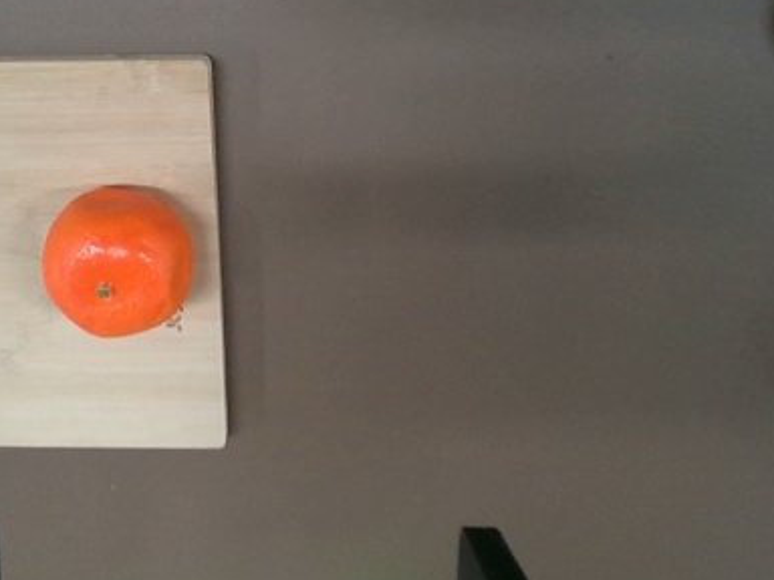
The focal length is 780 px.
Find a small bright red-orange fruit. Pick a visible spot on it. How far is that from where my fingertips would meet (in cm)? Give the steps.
Where the fingertips would meet: at (229, 569), depth ≈ 16.4 cm
Small bright red-orange fruit: at (117, 258), depth ≈ 37.3 cm
Forward = object depth − fingertip depth = 37.3 − 16.4 = 20.9 cm
Right of the fingertips ≈ -6.6 cm
Down from the fingertips ≈ -7.0 cm
Straight-line distance = √(forward² + right² + down²) = √(20.9² + (-6.6)² + (-7.0)²) = 23.0 cm
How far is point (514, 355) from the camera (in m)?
0.47
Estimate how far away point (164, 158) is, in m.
0.41
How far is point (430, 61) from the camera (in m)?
0.40
